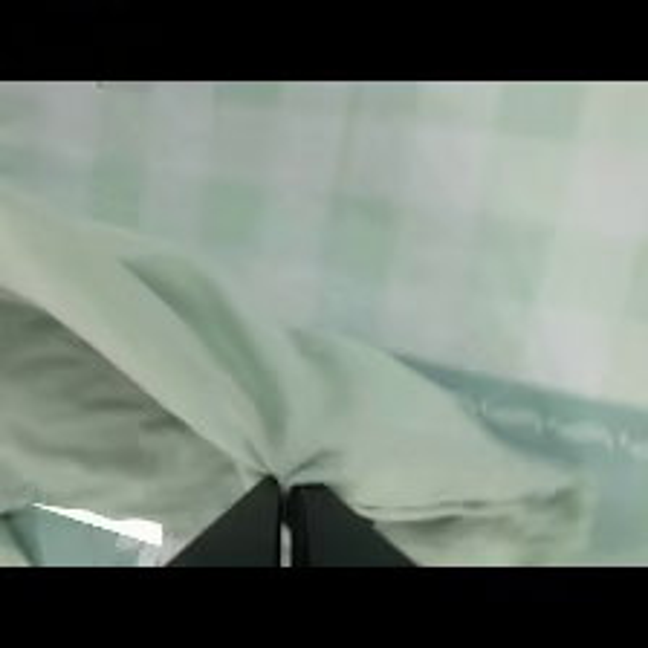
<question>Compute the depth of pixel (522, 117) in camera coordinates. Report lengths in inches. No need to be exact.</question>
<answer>13 in</answer>
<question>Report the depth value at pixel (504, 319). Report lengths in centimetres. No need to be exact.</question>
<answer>36 cm</answer>
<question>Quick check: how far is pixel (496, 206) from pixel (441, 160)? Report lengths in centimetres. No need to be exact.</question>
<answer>4 cm</answer>
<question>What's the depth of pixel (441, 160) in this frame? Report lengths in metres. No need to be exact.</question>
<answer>0.35 m</answer>
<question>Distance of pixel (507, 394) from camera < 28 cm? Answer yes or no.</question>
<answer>no</answer>
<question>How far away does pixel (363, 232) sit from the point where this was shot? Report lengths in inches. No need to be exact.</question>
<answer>15 in</answer>
